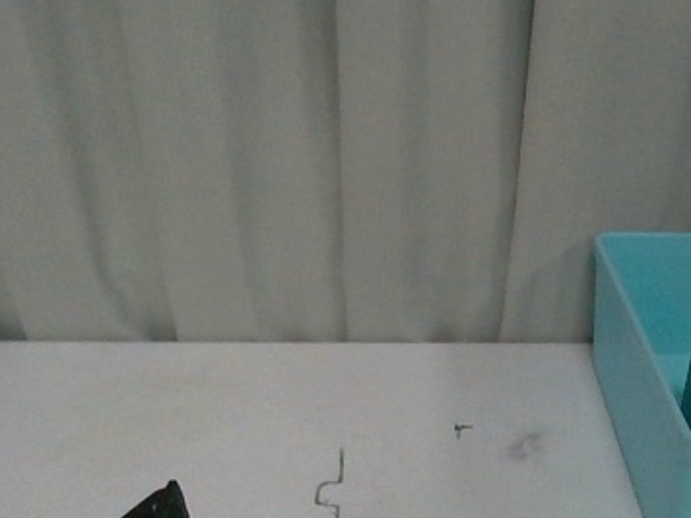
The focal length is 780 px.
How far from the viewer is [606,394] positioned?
51.8 centimetres

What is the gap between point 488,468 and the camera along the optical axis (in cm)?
47.5

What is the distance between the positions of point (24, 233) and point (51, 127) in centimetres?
9.0

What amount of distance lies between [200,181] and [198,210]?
0.023 meters

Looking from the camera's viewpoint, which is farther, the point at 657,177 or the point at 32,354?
the point at 32,354

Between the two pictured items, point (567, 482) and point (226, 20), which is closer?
point (567, 482)

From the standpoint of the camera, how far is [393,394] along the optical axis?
55.0cm

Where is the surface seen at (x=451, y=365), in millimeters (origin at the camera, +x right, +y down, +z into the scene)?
(80, 81, 579)

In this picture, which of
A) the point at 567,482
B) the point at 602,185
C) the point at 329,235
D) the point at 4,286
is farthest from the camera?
the point at 4,286

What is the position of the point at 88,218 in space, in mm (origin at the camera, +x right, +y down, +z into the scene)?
(-181, -27, 572)

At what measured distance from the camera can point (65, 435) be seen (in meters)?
0.533

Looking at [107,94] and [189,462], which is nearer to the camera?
[189,462]

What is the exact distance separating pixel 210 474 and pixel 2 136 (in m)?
0.259

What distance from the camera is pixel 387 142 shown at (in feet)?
1.698

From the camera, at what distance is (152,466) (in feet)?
1.635

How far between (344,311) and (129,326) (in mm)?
173

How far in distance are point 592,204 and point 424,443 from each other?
20.1 centimetres

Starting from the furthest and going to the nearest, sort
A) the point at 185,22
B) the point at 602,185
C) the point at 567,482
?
the point at 602,185 > the point at 185,22 > the point at 567,482

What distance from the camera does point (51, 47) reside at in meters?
0.511

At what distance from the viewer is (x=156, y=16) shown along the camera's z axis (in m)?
0.489

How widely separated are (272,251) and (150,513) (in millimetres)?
487

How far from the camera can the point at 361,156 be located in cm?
52.3

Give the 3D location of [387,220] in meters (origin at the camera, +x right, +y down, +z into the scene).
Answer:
(0.030, -0.026, 0.549)
